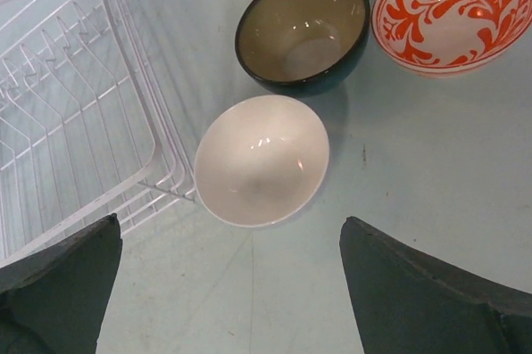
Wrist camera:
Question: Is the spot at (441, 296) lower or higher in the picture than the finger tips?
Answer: Lower.

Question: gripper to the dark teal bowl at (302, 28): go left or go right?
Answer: Right.

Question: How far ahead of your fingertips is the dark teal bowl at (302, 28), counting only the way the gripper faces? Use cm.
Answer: ~27.6 centimetres.

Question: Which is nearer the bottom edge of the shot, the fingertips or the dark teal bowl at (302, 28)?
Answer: The fingertips.

